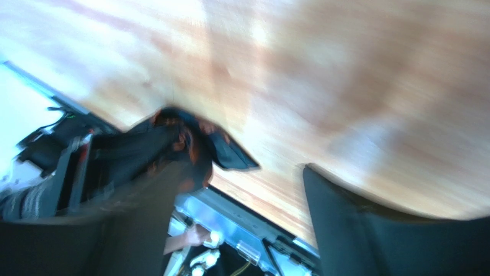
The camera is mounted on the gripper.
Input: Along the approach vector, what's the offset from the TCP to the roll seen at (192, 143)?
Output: 5.3 cm.
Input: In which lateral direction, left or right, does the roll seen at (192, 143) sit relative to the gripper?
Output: That's left.
